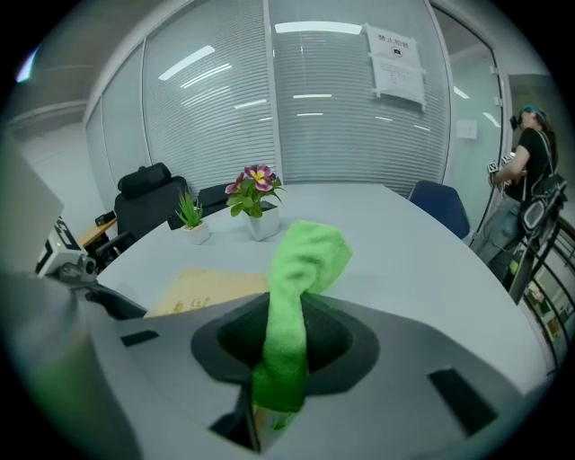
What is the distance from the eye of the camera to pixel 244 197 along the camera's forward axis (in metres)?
0.238

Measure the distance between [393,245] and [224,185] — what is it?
0.707 meters

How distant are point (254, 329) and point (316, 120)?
824 millimetres

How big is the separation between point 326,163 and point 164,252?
79.5 centimetres

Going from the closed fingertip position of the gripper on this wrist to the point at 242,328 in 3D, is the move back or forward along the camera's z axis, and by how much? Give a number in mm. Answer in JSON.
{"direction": "back", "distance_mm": 43}

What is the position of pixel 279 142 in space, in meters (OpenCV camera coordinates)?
(-0.039, -0.459, 0.651)

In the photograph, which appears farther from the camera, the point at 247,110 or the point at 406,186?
the point at 406,186

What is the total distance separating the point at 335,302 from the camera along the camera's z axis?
80mm

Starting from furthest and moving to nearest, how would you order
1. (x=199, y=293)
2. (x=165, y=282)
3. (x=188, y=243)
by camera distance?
(x=188, y=243) > (x=165, y=282) > (x=199, y=293)

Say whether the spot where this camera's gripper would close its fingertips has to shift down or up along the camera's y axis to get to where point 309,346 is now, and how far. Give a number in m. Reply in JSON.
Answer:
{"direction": "down", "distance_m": 0.038}

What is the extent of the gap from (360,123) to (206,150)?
915 millimetres

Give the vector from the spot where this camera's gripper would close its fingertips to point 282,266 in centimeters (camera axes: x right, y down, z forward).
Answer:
(0.3, -2.2, 0.2)

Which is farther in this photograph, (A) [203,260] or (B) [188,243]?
(B) [188,243]

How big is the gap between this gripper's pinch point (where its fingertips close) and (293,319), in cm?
2.5

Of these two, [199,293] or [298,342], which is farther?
[199,293]

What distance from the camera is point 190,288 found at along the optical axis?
13.7 cm

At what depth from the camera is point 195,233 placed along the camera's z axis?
0.280 m

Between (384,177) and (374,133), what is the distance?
0.254m

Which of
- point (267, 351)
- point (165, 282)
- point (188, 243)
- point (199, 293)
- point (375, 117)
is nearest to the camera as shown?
point (267, 351)

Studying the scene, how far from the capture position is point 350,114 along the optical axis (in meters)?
0.536

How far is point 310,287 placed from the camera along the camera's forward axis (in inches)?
4.15

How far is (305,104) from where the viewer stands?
1.800 feet

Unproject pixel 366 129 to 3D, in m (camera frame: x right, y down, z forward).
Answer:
(0.416, -0.520, 0.561)

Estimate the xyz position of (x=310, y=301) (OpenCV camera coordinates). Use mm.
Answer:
(16, 51, 87)

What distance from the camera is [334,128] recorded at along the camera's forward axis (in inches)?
23.18

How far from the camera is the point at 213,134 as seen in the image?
2.175ft

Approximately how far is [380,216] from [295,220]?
245 millimetres
